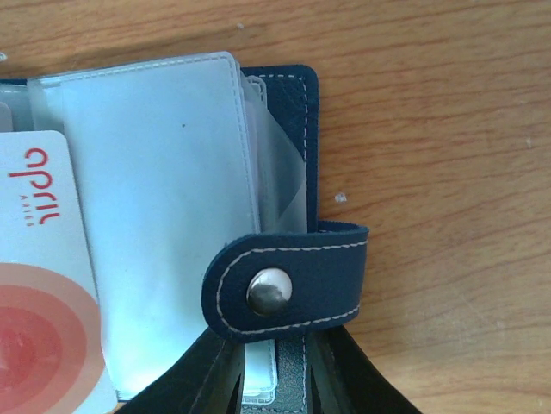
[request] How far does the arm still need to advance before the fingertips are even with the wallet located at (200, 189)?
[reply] 8 millimetres
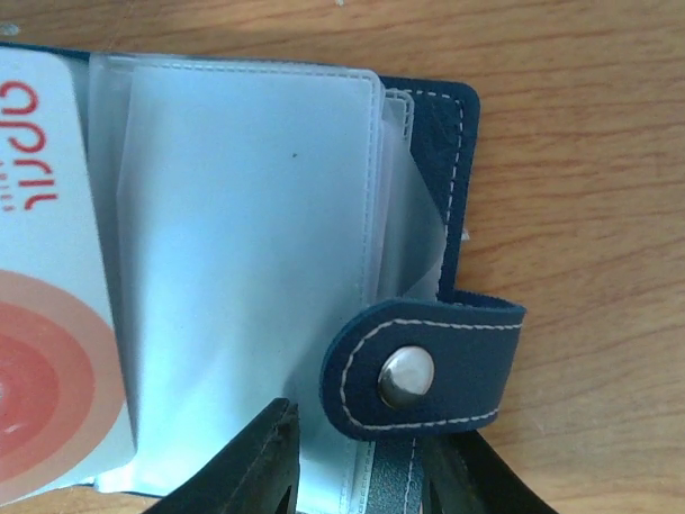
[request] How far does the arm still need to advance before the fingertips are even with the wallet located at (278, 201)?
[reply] 10 millimetres
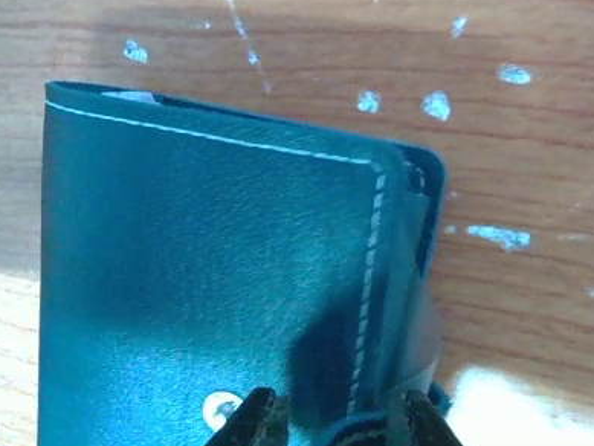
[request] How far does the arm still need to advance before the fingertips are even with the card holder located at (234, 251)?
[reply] 15 millimetres
